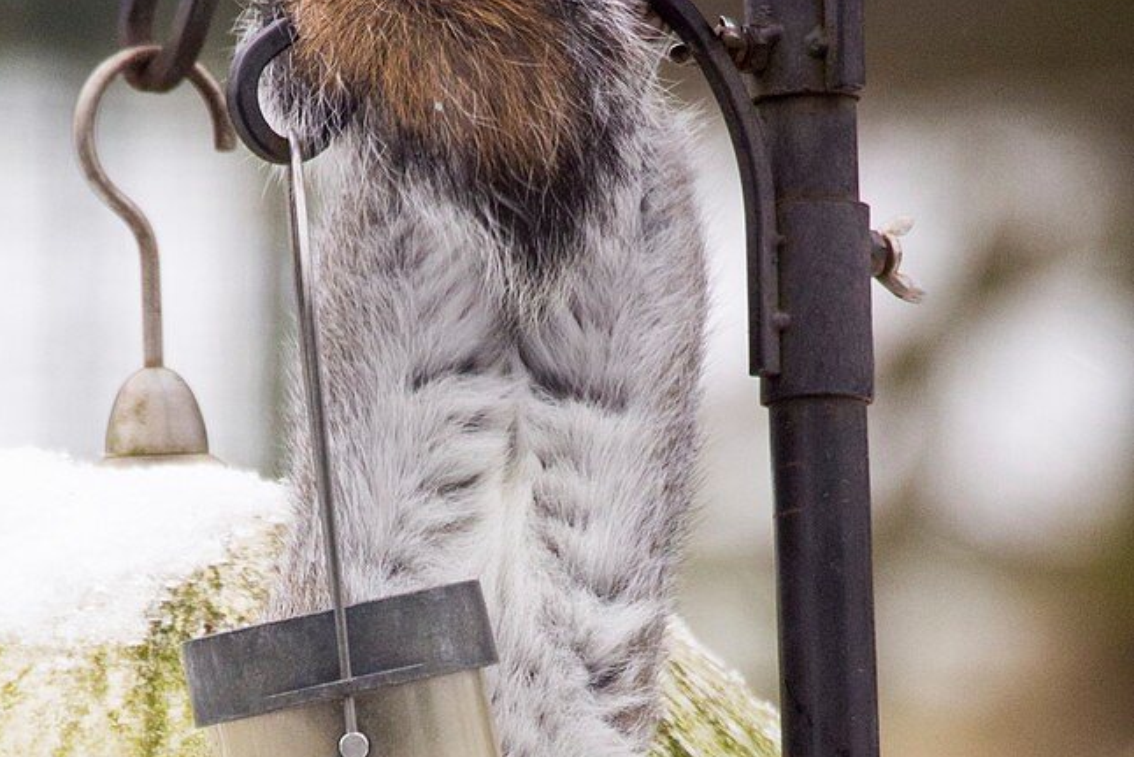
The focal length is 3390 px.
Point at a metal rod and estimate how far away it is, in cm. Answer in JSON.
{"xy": [318, 431], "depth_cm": 75.4}
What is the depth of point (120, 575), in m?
0.820
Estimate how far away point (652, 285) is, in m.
0.877
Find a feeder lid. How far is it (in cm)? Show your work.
Location: (316, 664)
Edges: (188, 684), (490, 619)
Size in the image = sqrt((490 - 188)^2 + (684 - 619)^2) = 309 px
True size ≈ 6.9 cm
Depth = focal length * true size / size in the image = 3390 * 6.9 / 309 = 75.7 cm
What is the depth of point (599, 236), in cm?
85.5
